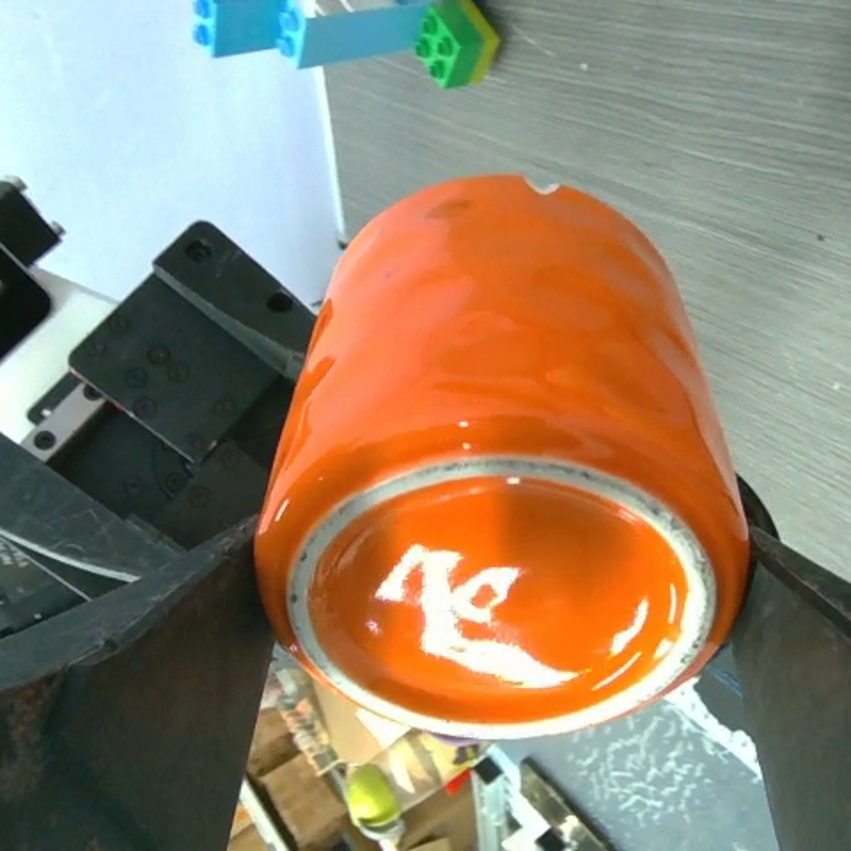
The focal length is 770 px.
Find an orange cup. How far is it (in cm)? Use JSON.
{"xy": [504, 530], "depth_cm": 10.8}
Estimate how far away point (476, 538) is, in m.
0.11
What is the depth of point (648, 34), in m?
0.36
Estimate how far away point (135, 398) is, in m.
0.23
